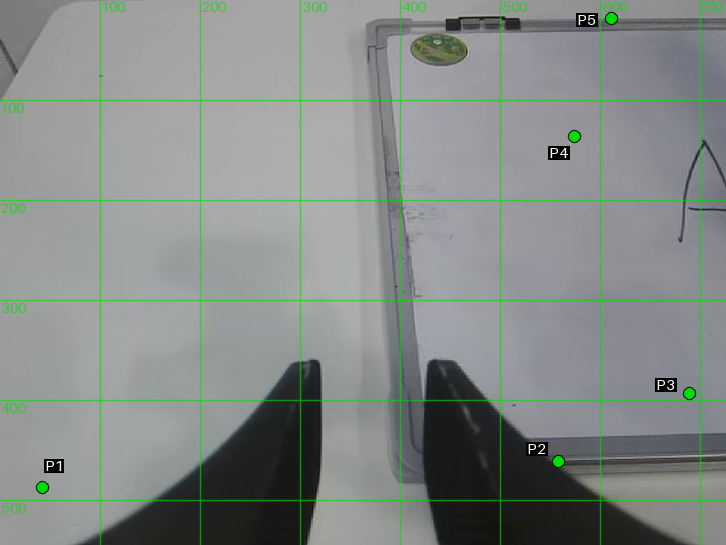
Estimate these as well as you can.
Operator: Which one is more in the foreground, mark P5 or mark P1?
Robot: mark P1
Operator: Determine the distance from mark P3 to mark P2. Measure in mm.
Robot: 94
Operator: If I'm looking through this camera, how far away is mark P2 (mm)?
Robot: 307
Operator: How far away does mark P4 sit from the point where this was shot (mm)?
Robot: 471
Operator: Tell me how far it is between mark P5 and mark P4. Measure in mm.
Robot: 201
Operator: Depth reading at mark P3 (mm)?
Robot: 332
